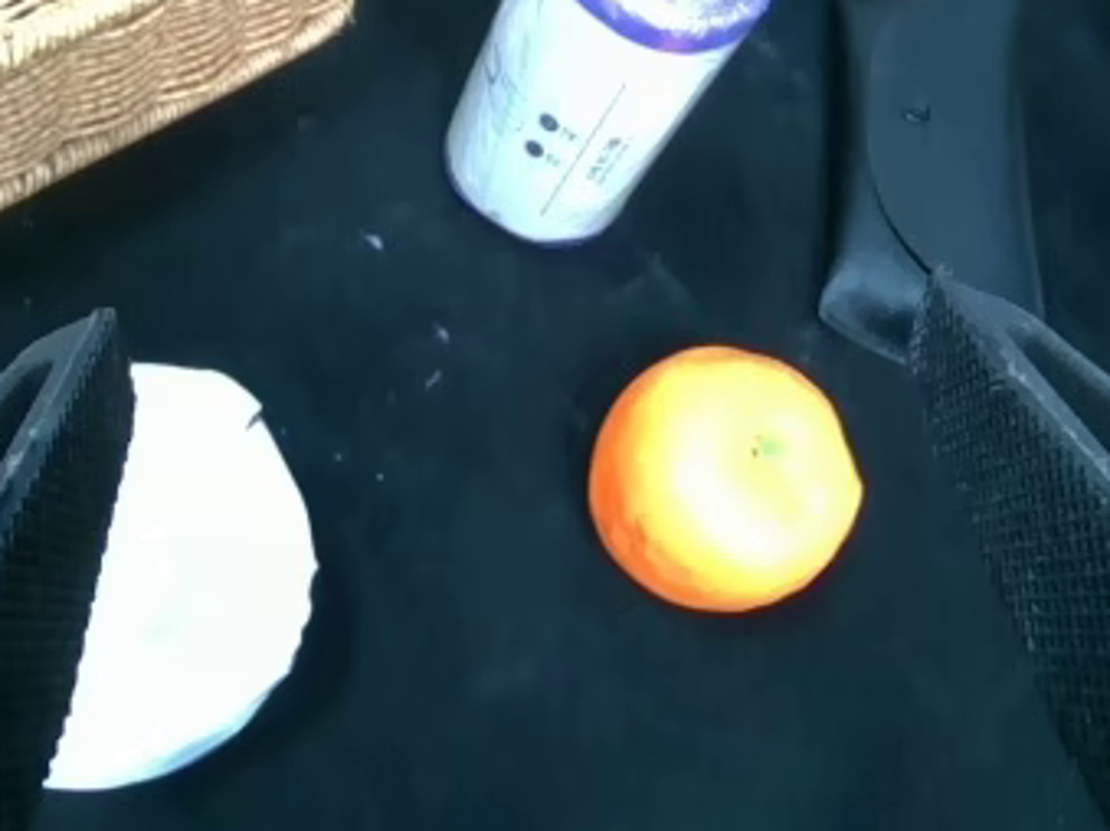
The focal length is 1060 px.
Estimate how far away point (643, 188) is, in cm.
37.4
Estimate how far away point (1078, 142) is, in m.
0.440
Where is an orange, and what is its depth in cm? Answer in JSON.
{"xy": [728, 482], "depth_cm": 28.1}
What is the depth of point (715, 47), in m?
0.267
